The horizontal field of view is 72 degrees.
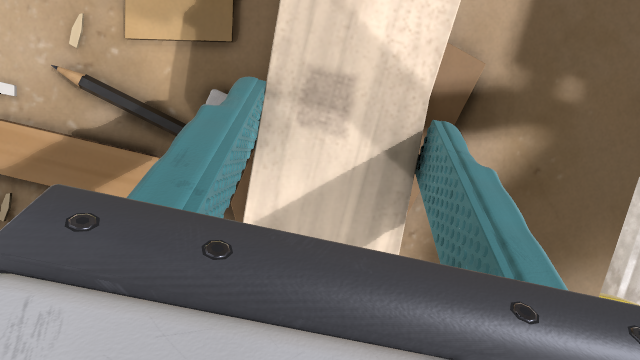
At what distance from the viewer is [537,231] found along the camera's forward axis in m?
0.26

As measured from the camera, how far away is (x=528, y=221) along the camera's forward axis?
0.837 feet

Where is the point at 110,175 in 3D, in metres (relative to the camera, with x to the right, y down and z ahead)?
(-0.111, -0.002, 0.235)

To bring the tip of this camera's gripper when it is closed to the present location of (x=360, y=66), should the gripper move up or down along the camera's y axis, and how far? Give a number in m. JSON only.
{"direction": "up", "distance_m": 0.022}

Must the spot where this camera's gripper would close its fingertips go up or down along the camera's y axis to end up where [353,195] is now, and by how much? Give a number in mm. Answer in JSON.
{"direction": "down", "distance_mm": 28}

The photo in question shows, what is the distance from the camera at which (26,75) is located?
0.24m

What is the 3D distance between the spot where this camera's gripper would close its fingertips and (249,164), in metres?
0.07

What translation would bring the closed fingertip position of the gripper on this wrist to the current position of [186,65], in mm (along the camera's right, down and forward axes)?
(-81, -39, 55)

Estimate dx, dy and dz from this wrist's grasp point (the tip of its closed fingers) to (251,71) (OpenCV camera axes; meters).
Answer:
(-0.047, -0.037, 0.057)

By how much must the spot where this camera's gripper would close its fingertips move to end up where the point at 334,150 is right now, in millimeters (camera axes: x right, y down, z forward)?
(-4, 10, -7)

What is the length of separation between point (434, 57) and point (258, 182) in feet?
0.28

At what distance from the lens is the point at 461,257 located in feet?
0.40

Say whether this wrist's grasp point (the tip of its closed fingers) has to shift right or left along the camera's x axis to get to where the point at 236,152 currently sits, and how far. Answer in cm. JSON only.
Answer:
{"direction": "left", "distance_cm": 3.4}

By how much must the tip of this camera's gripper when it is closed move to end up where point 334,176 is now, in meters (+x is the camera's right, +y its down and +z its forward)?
(-0.004, 0.021, -0.006)

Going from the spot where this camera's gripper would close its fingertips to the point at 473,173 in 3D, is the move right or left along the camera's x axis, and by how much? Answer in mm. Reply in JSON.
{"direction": "right", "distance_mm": 39}

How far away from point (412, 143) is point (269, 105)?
59 mm

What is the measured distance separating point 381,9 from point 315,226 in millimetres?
89

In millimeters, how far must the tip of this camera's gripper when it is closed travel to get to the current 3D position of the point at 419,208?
91

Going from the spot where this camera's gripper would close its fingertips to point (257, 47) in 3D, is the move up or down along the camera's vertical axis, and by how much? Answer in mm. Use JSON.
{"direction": "up", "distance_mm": 49}

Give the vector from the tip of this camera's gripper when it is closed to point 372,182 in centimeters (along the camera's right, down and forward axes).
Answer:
(1.1, 2.3, -0.5)
